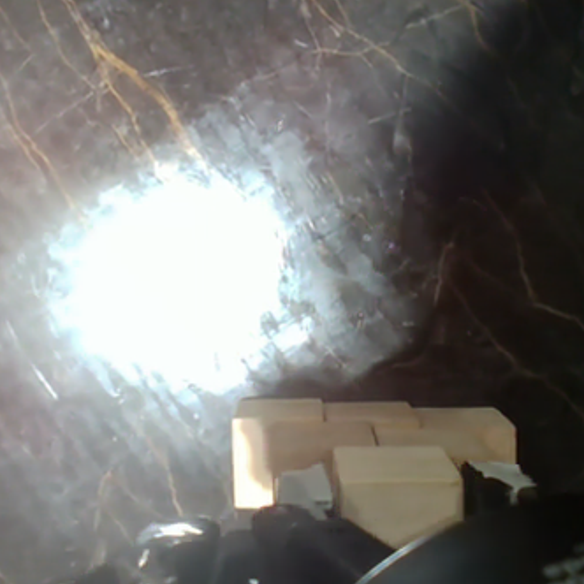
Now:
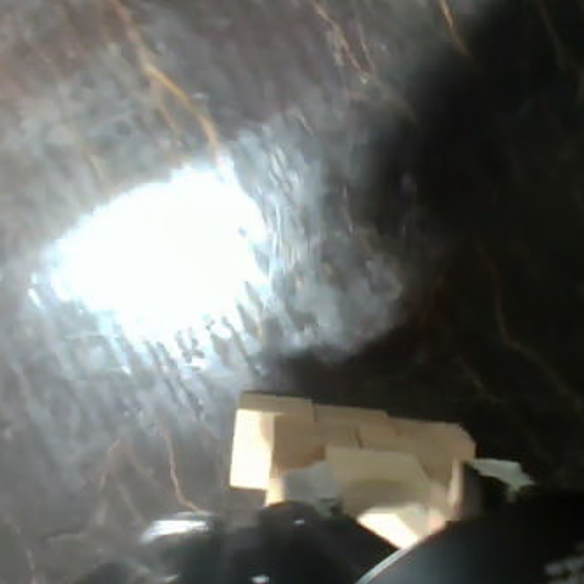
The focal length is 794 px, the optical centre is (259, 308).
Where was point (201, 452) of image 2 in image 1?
[204, 473]
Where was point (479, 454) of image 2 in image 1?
[522, 440]
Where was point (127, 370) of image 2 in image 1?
[110, 390]
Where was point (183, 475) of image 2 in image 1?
[186, 501]
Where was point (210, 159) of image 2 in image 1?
[174, 141]
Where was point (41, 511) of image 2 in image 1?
[33, 559]
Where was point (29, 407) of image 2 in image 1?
[6, 443]
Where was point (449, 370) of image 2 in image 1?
[474, 347]
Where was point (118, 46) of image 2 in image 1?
[59, 29]
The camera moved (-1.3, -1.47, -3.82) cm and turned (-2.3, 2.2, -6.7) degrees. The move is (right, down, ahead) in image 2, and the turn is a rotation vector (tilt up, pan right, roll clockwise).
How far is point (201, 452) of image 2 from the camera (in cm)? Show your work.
Same point in image 1: (204, 473)
Lens distortion: small
With the camera's turn undone = (204, 473) rotated by (2.3, -2.2, 6.7) degrees = (157, 431)
Shift in x = 157 - 201 = -44 px
Pixels from centre = 157 - 259 = -102 px
Depth = (focal length · move right - pixels from centre · move ahead) / shift = (794 · (-1.3) - (-102) · (-3.82)) / (-44) = (-1032.2 - 389.64) / (-44) = -1421.84 / (-44) = 32.3 cm
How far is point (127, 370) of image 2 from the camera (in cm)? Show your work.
Same point in image 1: (110, 390)
Lens distortion: small
With the camera's turn undone = (110, 390) rotated by (2.3, -2.2, 6.7) degrees = (72, 339)
Shift in x = 72 - 127 = -55 px
Pixels from centre = 72 - 259 = -187 px
Depth = (focal length · move right - pixels from centre · move ahead) / shift = (794 · (-1.3) - (-187) · (-3.82)) / (-55) = (-1032.2 - 714.34) / (-55) = -1746.54 / (-55) = 31.8 cm
